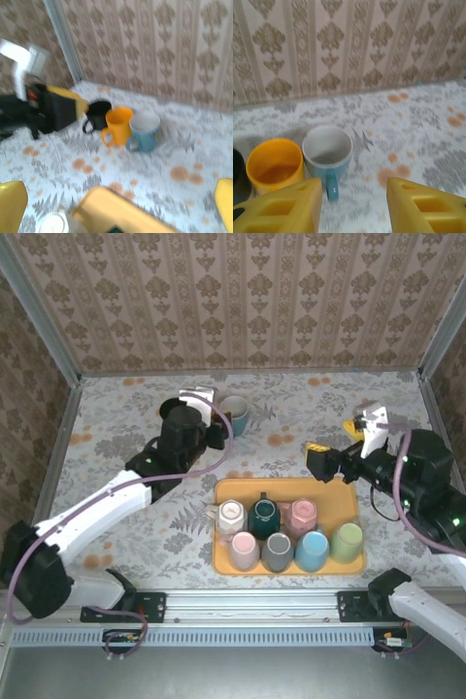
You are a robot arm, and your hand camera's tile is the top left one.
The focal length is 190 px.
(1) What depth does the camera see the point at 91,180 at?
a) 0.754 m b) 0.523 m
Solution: b)
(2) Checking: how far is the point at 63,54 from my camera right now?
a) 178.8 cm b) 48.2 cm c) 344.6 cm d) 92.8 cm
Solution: d)
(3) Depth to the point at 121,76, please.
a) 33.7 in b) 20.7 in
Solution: a)
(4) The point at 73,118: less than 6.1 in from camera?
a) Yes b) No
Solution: b)
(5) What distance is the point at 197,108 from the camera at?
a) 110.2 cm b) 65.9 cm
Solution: b)
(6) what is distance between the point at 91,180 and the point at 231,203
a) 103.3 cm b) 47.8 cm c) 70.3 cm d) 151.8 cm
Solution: b)
